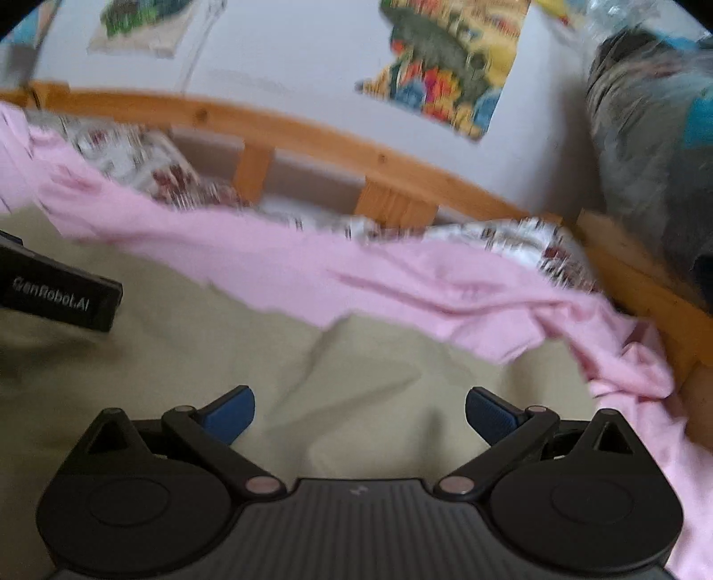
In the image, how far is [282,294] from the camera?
25.7cm

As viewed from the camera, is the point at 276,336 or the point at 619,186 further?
the point at 619,186

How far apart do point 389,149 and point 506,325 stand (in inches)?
12.19

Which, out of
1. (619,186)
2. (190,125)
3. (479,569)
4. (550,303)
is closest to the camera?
(479,569)

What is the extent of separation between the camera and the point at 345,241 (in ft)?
1.265

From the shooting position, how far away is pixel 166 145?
0.401m

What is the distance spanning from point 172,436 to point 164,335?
0.118 metres

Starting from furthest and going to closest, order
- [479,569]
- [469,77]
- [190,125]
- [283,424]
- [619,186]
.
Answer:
[469,77], [190,125], [619,186], [283,424], [479,569]

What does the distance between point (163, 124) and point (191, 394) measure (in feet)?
1.510

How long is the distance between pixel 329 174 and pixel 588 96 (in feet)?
1.595

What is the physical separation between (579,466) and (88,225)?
16.13 inches

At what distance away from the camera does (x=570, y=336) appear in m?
0.246

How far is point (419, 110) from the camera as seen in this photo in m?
0.472

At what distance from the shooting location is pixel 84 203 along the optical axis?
0.907 feet

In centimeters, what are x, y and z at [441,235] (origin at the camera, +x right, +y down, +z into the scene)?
(10.5, -9.4, 41.1)

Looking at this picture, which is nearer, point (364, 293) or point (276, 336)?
point (276, 336)

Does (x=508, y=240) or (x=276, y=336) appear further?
(x=508, y=240)

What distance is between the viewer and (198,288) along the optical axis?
8.30 inches

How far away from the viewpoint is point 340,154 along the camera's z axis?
0.434 metres

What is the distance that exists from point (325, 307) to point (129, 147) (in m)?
0.395

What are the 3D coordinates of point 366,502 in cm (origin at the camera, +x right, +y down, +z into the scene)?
(0.1, 3.4, 5.2)

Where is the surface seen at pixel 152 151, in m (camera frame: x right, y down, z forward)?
(-0.305, -0.231, 0.378)

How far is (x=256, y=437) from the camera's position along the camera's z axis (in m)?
0.137
